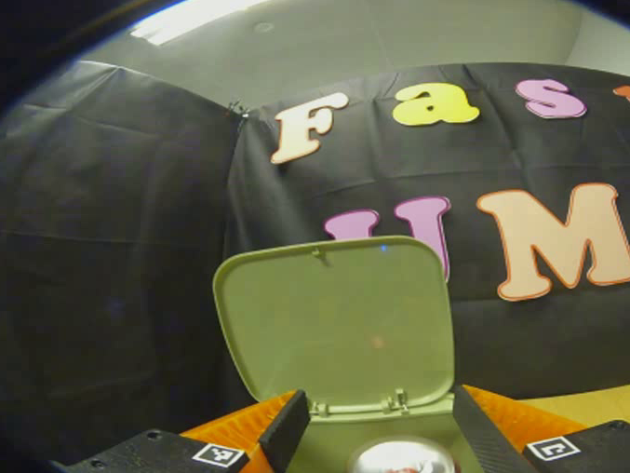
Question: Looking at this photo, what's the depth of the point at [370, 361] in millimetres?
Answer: 215 millimeters

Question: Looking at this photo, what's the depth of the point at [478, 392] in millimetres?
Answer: 108 millimeters

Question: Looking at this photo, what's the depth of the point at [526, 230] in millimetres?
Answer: 484 millimeters

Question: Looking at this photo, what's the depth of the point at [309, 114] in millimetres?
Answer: 945 millimeters

